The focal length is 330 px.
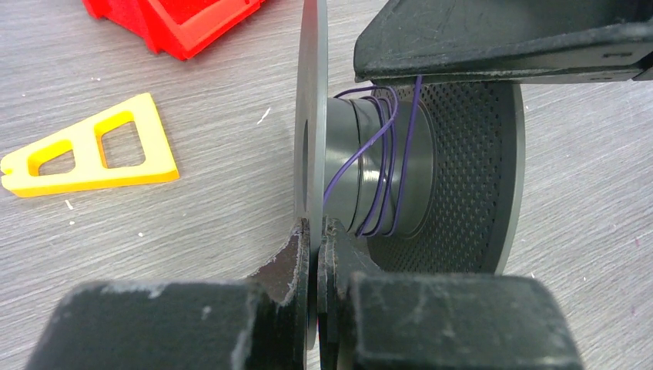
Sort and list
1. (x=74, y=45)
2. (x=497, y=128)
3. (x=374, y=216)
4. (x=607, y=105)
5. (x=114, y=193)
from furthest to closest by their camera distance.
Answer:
(x=607, y=105) > (x=74, y=45) > (x=114, y=193) > (x=374, y=216) > (x=497, y=128)

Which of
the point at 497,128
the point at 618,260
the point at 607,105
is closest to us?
the point at 497,128

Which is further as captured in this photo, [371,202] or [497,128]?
[371,202]

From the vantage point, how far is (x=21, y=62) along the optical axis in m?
0.341

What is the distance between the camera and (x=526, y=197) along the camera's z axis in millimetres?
330

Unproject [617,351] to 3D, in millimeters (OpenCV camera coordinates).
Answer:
(236, 134, 267)

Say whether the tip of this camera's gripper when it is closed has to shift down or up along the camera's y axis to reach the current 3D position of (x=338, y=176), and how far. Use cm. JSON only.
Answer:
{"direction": "up", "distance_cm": 2.4}

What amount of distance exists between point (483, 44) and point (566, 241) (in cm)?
30.1

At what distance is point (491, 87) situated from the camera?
0.137m

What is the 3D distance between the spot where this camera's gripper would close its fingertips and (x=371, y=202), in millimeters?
43

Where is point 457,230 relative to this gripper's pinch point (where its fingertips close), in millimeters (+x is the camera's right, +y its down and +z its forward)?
(64, 2, 5)

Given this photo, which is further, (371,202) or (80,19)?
(80,19)

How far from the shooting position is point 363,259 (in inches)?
3.82

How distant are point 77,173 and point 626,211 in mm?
517

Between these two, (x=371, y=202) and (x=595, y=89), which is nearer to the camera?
(x=371, y=202)

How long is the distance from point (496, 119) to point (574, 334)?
240 millimetres

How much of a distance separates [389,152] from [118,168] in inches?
9.00

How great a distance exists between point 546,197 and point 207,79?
0.375 m

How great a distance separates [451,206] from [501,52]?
0.088m

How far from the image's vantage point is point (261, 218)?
28.8 centimetres

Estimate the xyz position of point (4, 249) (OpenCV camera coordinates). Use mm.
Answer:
(-245, 48, 251)

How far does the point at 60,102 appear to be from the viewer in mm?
322

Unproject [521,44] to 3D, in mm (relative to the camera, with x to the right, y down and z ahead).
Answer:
(49, -36, 83)

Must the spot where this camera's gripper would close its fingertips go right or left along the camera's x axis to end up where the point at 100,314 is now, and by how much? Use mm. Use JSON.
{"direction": "left", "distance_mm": 18}

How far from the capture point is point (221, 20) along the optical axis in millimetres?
355

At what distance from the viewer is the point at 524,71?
9.5 cm

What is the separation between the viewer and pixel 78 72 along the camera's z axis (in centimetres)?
34.3
